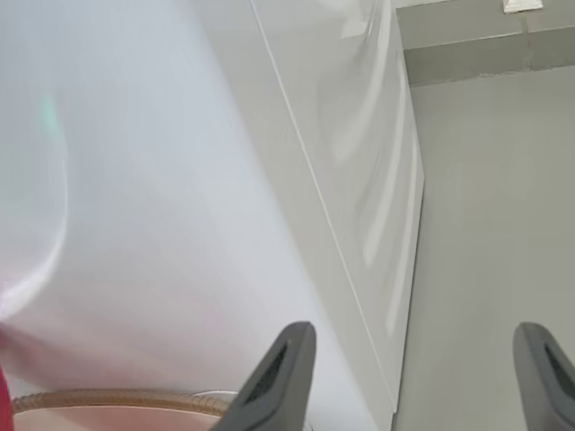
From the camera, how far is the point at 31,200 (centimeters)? ~32.5 cm
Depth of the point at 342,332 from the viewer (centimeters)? ~33.0 cm
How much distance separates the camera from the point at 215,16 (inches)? ~8.8 in
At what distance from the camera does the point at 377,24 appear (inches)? ~20.5 in
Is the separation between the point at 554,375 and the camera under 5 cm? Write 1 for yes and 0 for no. 0
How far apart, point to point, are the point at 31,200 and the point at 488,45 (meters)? ~0.879 m
